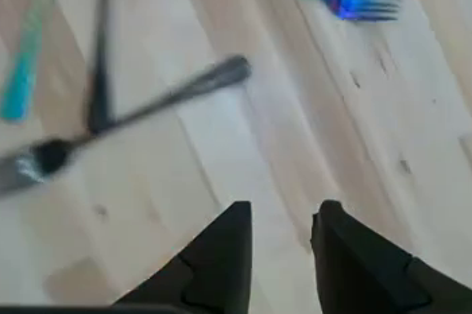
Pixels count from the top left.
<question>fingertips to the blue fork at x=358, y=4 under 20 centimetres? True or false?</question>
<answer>False</answer>
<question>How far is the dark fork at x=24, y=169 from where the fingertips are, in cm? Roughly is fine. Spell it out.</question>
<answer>Twenty-five centimetres</answer>
